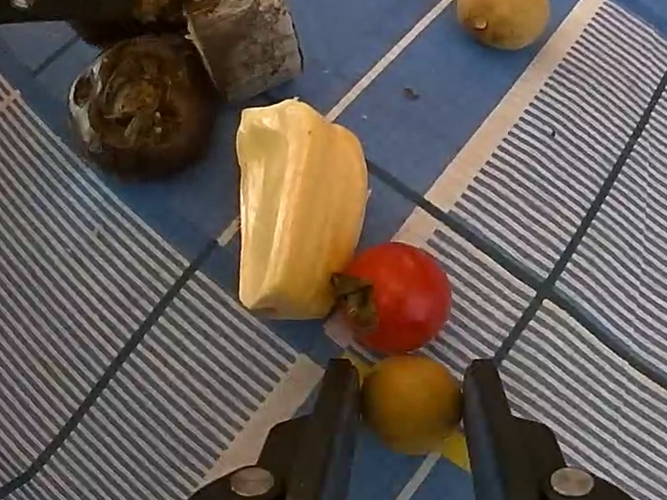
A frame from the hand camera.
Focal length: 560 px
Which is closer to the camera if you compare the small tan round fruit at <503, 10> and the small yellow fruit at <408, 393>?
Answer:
The small yellow fruit is closest.
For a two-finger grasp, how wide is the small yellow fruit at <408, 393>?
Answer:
Best guess: 2.3 cm.
